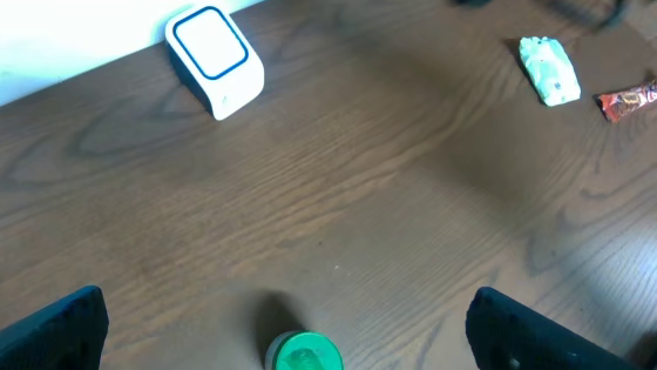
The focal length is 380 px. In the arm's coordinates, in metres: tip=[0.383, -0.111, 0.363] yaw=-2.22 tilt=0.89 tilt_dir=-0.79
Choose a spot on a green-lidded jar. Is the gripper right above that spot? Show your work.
Green-lidded jar: pixel (303, 356)
Spot straight below the gripper: (228, 334)
Gap right in the image ≈ 0.068 m
Gap up in the image ≈ -0.020 m
Image right, in the arm's axes = (cos(yaw), sin(yaw)) = (cos(-2.22), sin(-2.22)) = (-0.605, -0.797)
Image up, in the arm's axes = (-sin(yaw), cos(yaw)) = (0.797, -0.605)
Move = gap right × image right + gap up × image up = 0.068 × (-0.605, -0.797) + (-0.020) × (0.797, -0.605) = (-0.057, -0.042) m
New position = tip + move = (0.383, -0.111) + (-0.057, -0.042) = (0.326, -0.153) m
Length of the move = √((-0.057)² + (-0.042)²) = 0.071 m
Lined up (within 0.02 m)? 0.071 ≥ 0.02, so no
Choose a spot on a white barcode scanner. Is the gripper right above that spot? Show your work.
White barcode scanner: pixel (215, 59)
Spot straight below the gripper: (228, 334)
Gap right in the image ≈ -0.040 m
Gap up in the image ≈ 0.317 m
Image right, in the arm's axes = (cos(yaw), sin(yaw)) = (cos(-2.22), sin(-2.22)) = (-0.605, -0.797)
Image up, in the arm's axes = (-sin(yaw), cos(yaw)) = (0.797, -0.605)
Move = gap right × image right + gap up × image up = -0.040 × (-0.605, -0.797) + 0.317 × (0.797, -0.605) = (0.277, -0.160) m
New position = tip + move = (0.383, -0.111) + (0.277, -0.160) = (0.660, -0.271) m
Length of the move = √(0.277² + (-0.160)²) = 0.320 m
Lined up (within 0.02 m)? 0.320 ≥ 0.02, so no
